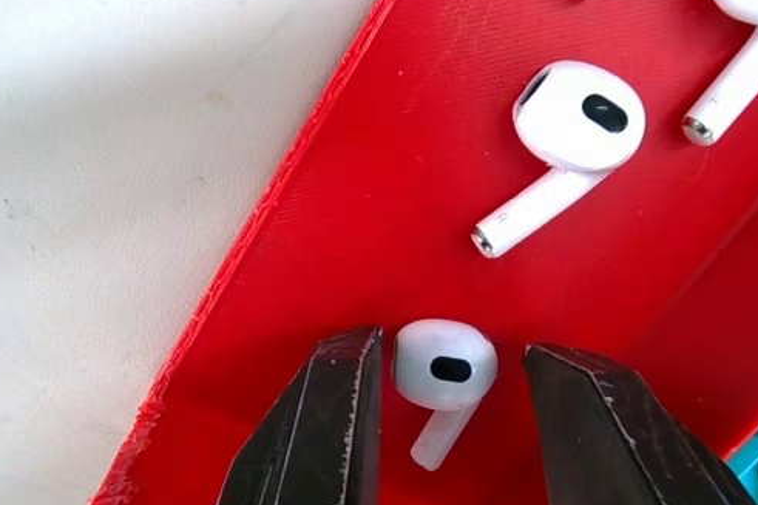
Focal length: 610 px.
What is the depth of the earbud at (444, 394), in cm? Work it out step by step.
True span ≈ 1.6 cm
Edges: (394, 362), (473, 413)
Span in pixels = √((473 - 394)² + (413 - 362)²) = 94 px
Distance from the camera = focal length · true span / span in pixels = 610 · 1.6 / 94 = 10.4 cm
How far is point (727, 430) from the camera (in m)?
0.083
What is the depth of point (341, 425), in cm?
7.0
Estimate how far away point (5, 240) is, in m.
0.094
